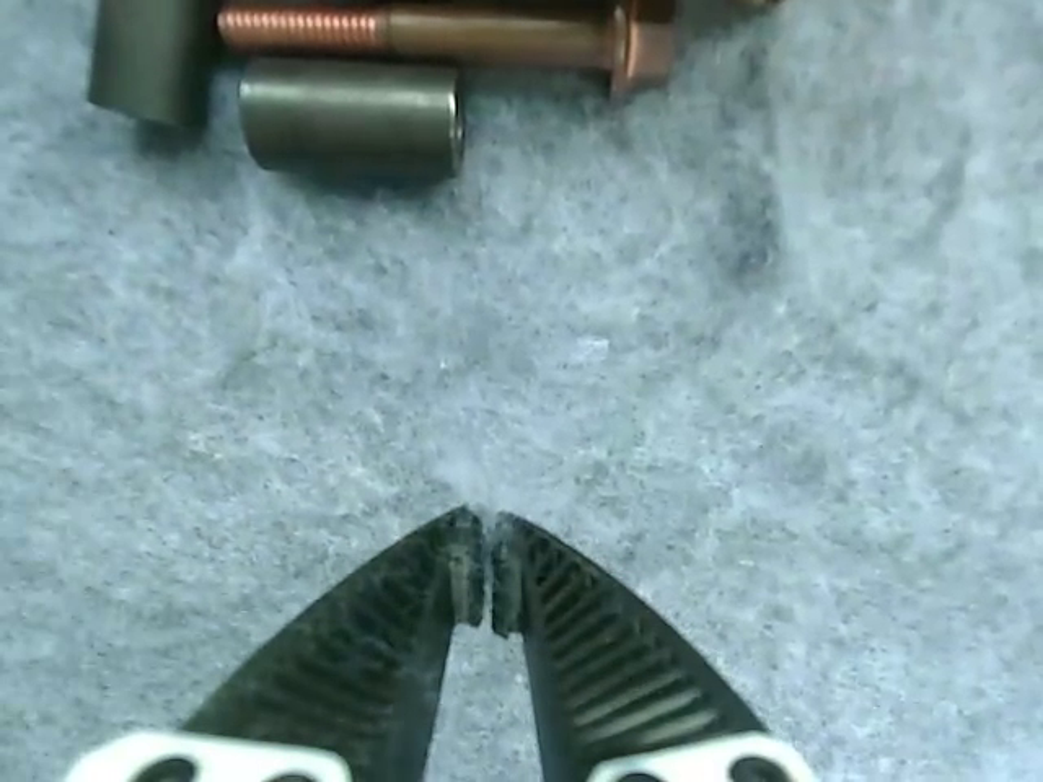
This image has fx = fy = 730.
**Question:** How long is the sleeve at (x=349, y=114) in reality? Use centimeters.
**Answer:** Around 3.6 centimeters long.

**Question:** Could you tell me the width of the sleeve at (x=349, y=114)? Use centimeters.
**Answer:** About 2.2 centimeters, judging by the image.

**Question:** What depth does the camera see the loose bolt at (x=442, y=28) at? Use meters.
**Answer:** Depth: 0.119 meters.

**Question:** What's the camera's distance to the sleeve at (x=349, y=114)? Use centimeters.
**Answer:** Approximately 11.8 centimeters.

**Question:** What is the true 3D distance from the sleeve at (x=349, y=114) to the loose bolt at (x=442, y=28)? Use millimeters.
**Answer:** Looks like 20 millimeters.

